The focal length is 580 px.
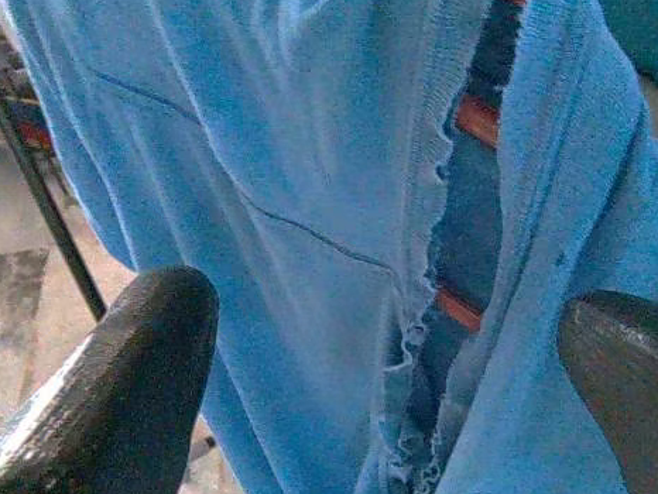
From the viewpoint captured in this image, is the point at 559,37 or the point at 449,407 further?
the point at 449,407

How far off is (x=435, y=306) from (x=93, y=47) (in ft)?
0.47

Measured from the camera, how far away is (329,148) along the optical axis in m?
0.14

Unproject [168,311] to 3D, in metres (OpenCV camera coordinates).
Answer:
(-0.022, 0.009, 0.080)

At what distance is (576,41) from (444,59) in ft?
0.08

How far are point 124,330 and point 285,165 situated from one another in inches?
3.94

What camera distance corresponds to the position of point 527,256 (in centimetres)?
10.5

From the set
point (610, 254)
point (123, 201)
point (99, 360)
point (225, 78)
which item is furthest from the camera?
point (123, 201)

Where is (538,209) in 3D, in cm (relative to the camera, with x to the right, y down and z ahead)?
(3.8, -0.7, 10.2)

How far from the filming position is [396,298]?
0.16 metres

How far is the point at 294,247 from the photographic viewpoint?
0.19m

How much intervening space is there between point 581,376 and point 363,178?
2.78 inches

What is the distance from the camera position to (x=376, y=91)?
0.12m

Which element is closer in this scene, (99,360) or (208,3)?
(99,360)

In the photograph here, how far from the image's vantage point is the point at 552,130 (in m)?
0.10

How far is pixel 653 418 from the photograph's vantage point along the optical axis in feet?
0.24

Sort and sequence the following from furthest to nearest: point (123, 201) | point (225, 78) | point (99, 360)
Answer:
point (123, 201)
point (225, 78)
point (99, 360)

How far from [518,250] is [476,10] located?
0.04m

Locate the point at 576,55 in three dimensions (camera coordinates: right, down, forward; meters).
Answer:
(0.040, -0.031, 0.093)

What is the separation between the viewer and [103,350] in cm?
7.1

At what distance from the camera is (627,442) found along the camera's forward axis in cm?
8.0

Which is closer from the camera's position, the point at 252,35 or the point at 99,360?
the point at 99,360
